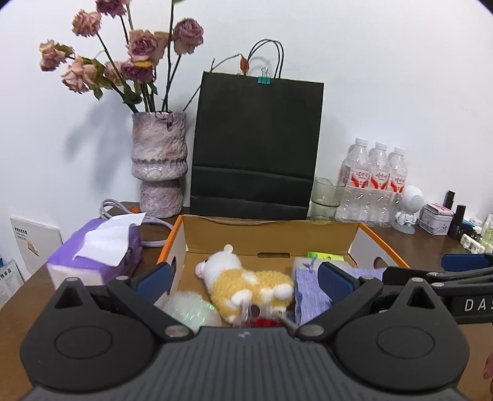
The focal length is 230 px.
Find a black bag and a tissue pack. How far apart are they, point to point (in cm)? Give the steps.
Black bag: at (255, 145), depth: about 45.5 cm
Tissue pack: at (62, 265), depth: about 21.6 cm
Gap in the image plane: about 32.0 cm
Depth gap = 45.5 - 21.6 = 23.9 cm
Straight-line distance = sqrt(gap in the image plane^2 + depth gap^2) = sqrt(32.0^2 + 23.9^2) = 39.9 cm
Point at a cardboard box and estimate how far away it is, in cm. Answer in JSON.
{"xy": [264, 245], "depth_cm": 39.6}
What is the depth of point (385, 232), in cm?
54.8
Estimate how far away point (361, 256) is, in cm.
37.8
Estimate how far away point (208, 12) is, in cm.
42.9
